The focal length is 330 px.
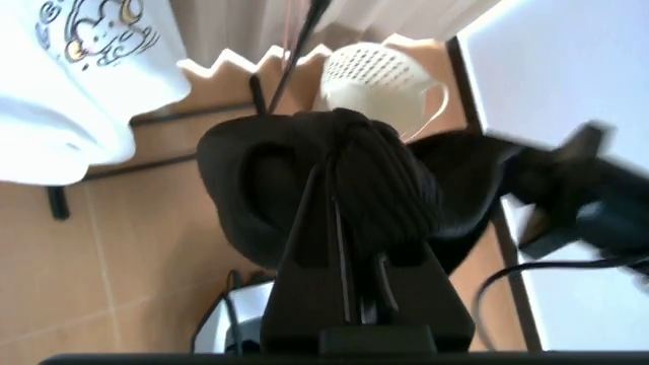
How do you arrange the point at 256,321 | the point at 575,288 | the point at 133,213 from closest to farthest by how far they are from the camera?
the point at 256,321
the point at 133,213
the point at 575,288

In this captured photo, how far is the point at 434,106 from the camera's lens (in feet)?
3.94

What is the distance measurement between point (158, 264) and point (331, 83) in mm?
967

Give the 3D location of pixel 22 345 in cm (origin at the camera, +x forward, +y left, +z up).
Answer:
(104.0, 94.1, -51.8)

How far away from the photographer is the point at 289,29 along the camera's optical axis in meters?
1.25

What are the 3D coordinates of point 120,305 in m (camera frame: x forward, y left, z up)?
(1.127, 0.687, -0.426)

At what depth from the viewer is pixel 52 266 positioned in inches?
42.68

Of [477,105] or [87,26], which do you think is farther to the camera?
[477,105]

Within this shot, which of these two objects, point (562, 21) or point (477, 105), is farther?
point (477, 105)

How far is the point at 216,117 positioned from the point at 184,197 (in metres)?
0.33

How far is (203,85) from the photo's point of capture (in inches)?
51.02

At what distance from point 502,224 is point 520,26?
874 mm

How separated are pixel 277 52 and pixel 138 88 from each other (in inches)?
29.98

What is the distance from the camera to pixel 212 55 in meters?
1.21

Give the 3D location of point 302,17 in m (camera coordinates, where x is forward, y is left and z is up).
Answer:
(1.150, 0.061, 0.573)

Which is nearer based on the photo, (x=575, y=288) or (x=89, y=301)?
(x=89, y=301)

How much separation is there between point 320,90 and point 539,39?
867 mm

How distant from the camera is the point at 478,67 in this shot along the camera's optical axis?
1534 mm

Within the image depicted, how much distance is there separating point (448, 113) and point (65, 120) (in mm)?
1536

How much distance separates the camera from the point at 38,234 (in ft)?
3.55

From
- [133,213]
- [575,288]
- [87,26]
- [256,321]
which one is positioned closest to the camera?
[87,26]

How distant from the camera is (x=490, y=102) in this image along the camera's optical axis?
1.51 metres

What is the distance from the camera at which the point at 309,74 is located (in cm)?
143.5
